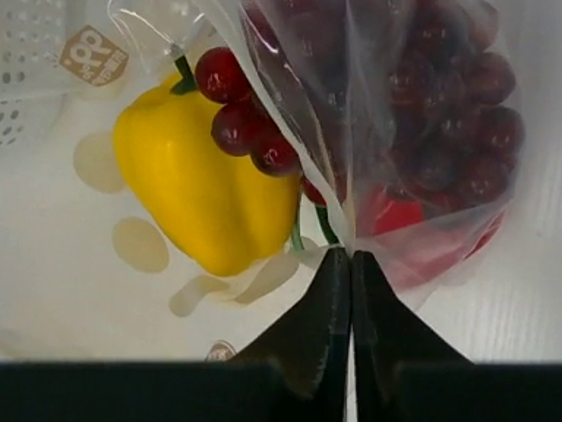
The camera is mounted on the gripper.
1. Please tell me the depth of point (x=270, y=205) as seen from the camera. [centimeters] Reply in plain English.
It's roughly 25.0 cm from the lens.
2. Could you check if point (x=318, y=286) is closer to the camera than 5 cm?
no
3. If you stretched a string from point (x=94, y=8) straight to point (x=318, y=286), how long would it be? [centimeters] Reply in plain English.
Around 34.0 cm, point to point.
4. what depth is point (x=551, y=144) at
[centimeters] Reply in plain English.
Estimated at 30.2 cm.
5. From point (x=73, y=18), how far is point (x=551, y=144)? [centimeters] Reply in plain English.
approx 31.7 cm
